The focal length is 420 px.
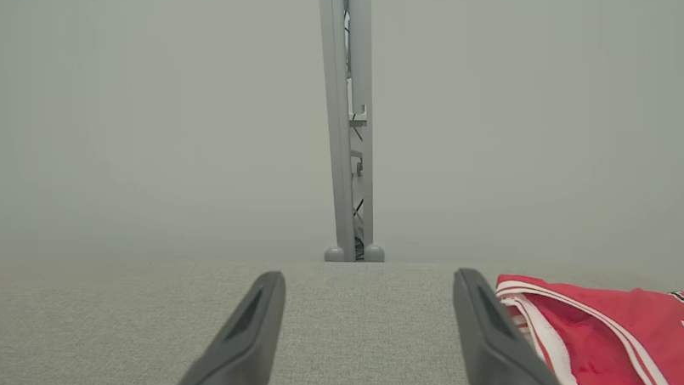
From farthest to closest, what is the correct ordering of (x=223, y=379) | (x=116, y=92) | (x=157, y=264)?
(x=116, y=92), (x=157, y=264), (x=223, y=379)

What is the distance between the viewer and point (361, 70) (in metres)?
0.71

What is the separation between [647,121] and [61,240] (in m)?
1.08

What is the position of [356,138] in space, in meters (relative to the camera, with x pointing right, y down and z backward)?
(0.025, -0.093, -0.746)

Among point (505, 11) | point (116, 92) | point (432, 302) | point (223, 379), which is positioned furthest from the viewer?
point (116, 92)

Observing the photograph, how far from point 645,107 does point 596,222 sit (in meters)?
0.20

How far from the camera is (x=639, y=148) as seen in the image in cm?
68.3

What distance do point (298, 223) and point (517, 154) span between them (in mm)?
409

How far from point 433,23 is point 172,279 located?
1.725ft

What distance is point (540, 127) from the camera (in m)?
0.69

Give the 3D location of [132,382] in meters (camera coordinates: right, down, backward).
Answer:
(-0.162, 0.146, -0.314)

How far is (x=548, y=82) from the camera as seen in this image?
0.67 metres

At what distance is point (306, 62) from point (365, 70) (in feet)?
0.32

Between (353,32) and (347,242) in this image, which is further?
(347,242)

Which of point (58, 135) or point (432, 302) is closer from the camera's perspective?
point (432, 302)

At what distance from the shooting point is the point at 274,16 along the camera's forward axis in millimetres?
690

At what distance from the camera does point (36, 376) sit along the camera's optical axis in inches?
12.83

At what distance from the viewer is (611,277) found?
444mm

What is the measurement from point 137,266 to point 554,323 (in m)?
0.47

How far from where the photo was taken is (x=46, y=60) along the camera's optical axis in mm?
734

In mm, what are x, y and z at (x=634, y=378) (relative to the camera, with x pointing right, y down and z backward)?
(186, 117, -242)

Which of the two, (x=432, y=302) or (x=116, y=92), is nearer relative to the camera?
(x=432, y=302)

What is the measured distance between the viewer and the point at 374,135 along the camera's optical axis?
735mm
